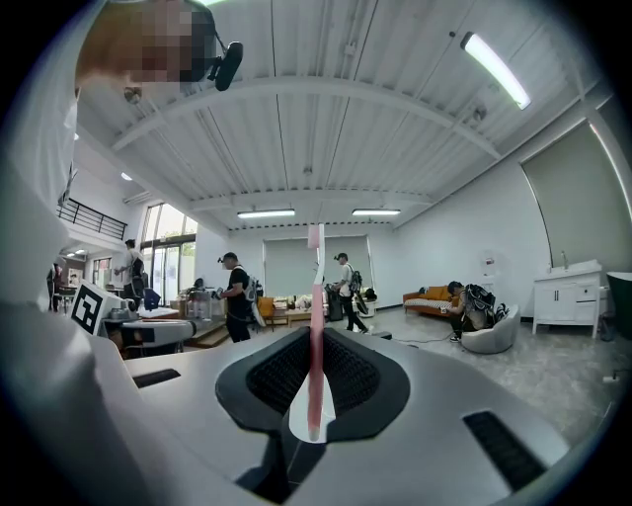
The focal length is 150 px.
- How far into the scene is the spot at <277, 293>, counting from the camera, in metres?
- 4.424 metres or so.
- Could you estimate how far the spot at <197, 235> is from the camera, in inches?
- It's roughly 169.2 inches from the lens.
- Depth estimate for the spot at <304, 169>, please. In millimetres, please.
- Roughly 2191 millimetres from the viewpoint.
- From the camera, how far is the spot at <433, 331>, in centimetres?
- That's 211.3 centimetres.
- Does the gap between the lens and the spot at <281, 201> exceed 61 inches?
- yes
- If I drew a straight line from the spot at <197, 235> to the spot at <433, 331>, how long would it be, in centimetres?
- The distance is about 686.3 centimetres.
